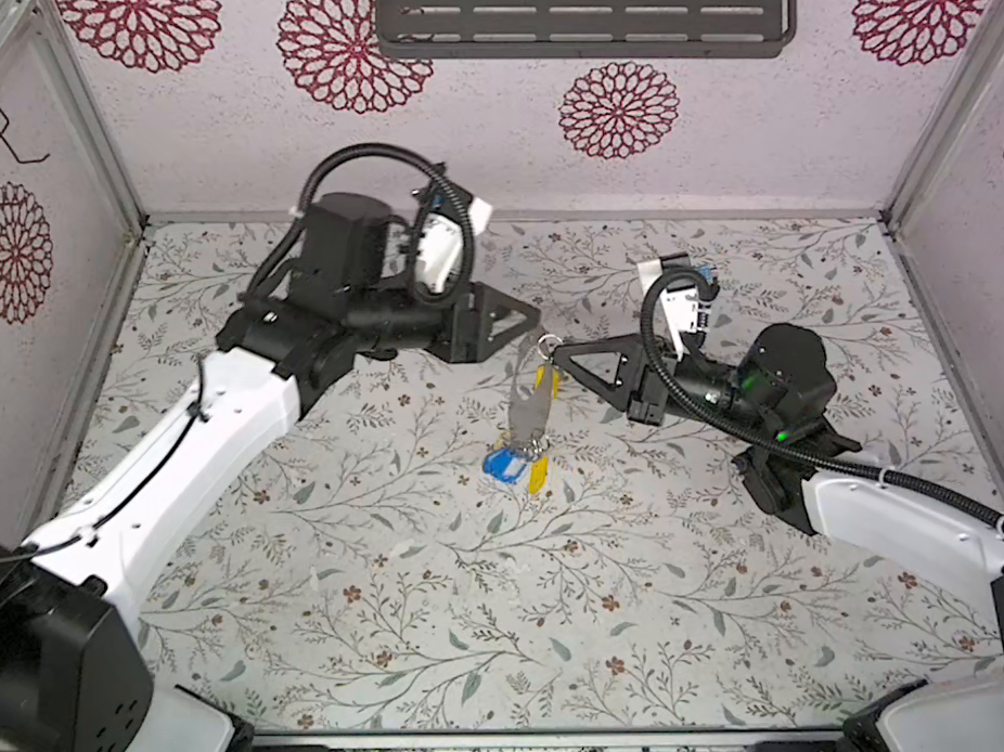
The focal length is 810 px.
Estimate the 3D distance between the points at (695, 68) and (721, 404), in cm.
57.8
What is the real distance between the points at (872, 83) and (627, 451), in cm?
61.7
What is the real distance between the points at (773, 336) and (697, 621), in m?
0.385
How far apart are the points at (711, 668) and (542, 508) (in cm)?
24.0
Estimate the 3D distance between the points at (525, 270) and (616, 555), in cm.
43.7
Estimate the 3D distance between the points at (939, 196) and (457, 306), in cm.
90.7
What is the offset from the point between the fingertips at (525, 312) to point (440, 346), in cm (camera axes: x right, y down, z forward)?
-7.5, 2.7, -6.8
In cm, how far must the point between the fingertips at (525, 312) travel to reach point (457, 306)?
11.0
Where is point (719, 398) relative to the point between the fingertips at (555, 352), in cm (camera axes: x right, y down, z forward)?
13.6, 3.6, -4.3
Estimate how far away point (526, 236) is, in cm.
122.1
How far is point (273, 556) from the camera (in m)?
0.903
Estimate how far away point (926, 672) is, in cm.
82.5
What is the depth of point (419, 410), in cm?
102.6
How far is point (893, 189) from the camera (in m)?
1.250
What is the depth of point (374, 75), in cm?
109.5
